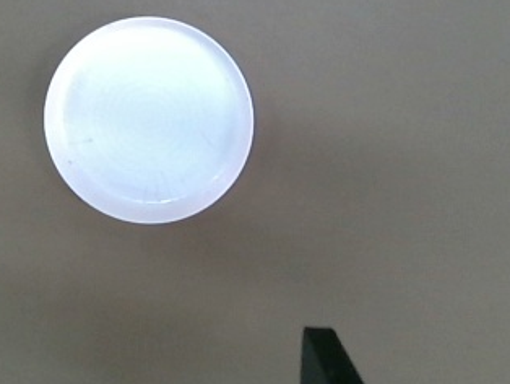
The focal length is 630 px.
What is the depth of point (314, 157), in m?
0.57
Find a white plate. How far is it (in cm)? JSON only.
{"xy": [148, 101], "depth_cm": 56.1}
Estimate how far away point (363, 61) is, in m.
0.55
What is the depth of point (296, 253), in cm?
58.1
